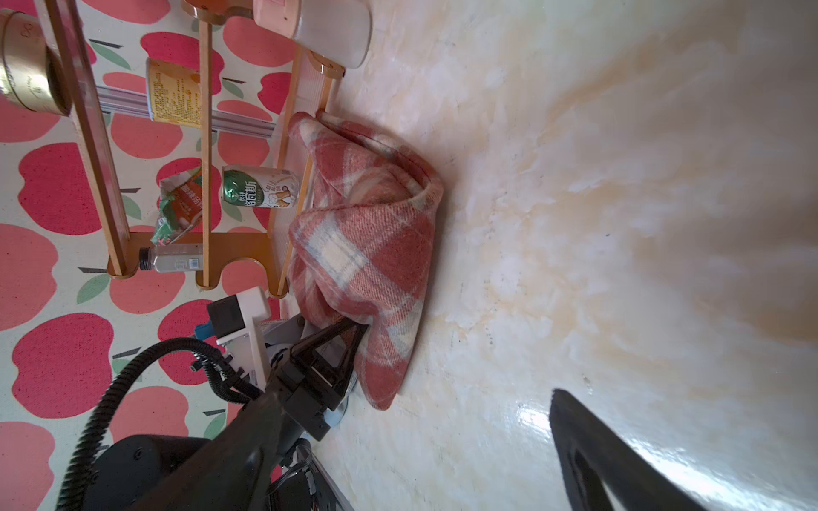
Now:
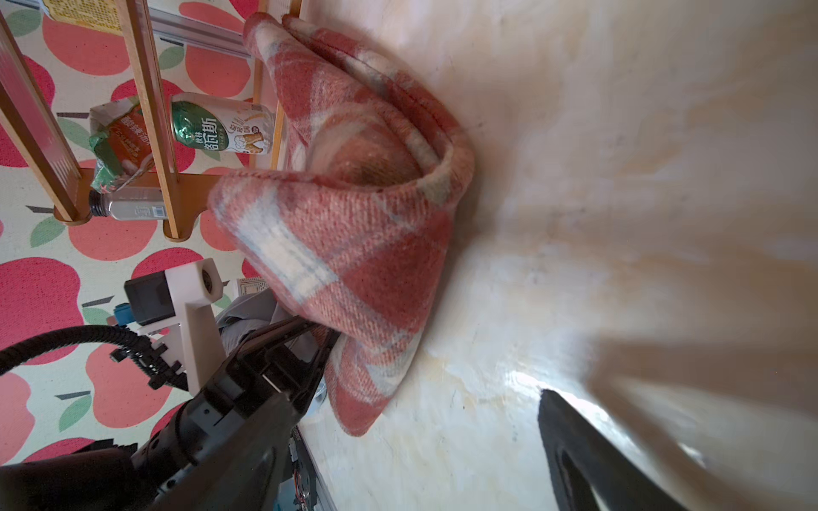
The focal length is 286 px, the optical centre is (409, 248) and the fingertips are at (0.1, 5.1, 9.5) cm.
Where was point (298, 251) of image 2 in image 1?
[346, 246]
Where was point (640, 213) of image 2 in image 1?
[528, 188]
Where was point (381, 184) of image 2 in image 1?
[390, 202]
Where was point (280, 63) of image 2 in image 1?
[319, 144]
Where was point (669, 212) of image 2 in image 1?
[537, 184]
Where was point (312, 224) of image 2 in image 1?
[355, 227]
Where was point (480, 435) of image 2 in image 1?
[471, 354]
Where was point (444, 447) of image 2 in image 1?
[449, 380]
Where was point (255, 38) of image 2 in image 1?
[299, 129]
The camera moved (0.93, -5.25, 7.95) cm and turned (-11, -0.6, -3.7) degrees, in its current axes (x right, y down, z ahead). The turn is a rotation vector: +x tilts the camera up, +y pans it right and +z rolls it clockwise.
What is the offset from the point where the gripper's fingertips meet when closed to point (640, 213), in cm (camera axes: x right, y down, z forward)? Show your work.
Same point in image 1: (528, 188)
Lens distortion: small
Without the rotation = (528, 188) rotated by (11, 0.6, 3.7) degrees = (544, 136)
Parallax in x = 544 - 640 = -96 px
Pixels from centre = 544 - 409 = 135 px
Depth = (focal length · move right - pixels from centre · move ahead) / parallax = (286 · 0.93 - 135 · 7.95) / (-96) = (265.98 - 1073.25) / (-96) = -807.27 / (-96) = 8.4 cm
Right of the camera = (x - centre x) · depth / focal length = (640 - 409) · 8.4 / 286 = 6.8 cm
Down from the camera = (y - centre y) · depth / focal length = (213 - 248) · 8.4 / 286 = -1.0 cm
Offset = (right, down, depth) - fingertips = (6.8, -1.0, 8.4) - (0.1, 5.1, 9.5) = (6.7, -6.1, -1.1) cm
If I closed now, would that point be between the fingertips? no
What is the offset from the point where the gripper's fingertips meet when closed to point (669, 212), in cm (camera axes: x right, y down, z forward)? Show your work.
Same point in image 1: (537, 184)
Lens distortion: small
Without the rotation = (537, 184) rotated by (11, 0.6, 3.7) degrees = (555, 132)
Parallax in x = 555 - 669 = -114 px
Pixels from centre = 555 - 409 = 146 px
Depth = (focal length · move right - pixels from centre · move ahead) / parallax = (286 · 0.93 - 146 · 7.95) / (-114) = (265.98 - 1160.7) / (-114) = -894.72 / (-114) = 7.8 cm
Right of the camera = (x - centre x) · depth / focal length = (669 - 409) · 7.8 / 286 = 7.1 cm
Down from the camera = (y - centre y) · depth / focal length = (212 - 248) · 7.8 / 286 = -1.0 cm
Offset = (right, down, depth) - fingertips = (7.1, -1.0, 7.8) - (0.1, 5.1, 9.5) = (7.0, -6.1, -1.7) cm
If I closed now, would that point be between the fingertips? no
